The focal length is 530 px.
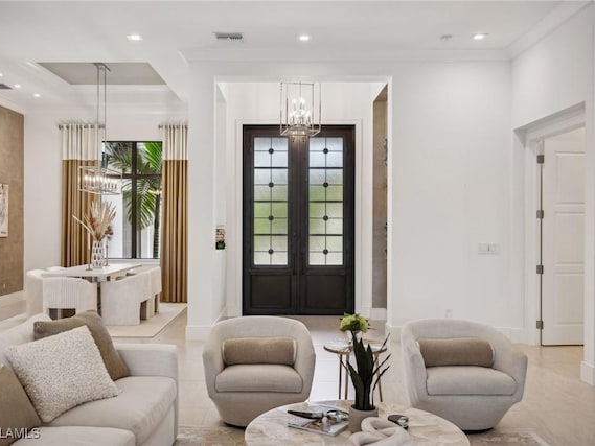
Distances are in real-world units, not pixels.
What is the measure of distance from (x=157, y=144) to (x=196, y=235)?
3.89 meters

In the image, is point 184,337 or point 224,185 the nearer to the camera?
point 184,337

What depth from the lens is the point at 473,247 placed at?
6.17m

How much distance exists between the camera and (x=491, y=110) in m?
6.20

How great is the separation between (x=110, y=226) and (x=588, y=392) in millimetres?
7718

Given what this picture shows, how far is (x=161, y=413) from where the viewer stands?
2.80 m

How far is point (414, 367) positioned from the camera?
334 cm

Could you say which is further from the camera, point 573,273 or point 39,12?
point 573,273

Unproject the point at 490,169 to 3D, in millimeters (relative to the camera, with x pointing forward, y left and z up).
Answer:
(6187, -2267, 625)

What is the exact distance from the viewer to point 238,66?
625 cm

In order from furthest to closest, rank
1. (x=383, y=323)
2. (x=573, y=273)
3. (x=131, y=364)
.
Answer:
(x=383, y=323) > (x=573, y=273) > (x=131, y=364)

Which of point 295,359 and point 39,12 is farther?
point 39,12

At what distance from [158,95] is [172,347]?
6317mm

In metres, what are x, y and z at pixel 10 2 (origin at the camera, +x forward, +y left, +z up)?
(4.85, 2.61, 2.01)

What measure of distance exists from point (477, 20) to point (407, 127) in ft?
4.68

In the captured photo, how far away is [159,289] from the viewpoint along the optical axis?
7995mm

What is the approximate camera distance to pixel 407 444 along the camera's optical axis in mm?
2252

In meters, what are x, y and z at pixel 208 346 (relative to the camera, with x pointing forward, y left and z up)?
(3.45, 0.58, -0.80)

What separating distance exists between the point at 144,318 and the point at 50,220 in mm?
3020

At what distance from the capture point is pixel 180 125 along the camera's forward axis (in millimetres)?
9104

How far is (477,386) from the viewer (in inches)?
130

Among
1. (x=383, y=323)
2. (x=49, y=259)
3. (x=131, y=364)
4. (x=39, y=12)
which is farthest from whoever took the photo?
(x=49, y=259)

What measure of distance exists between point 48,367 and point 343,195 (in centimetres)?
595
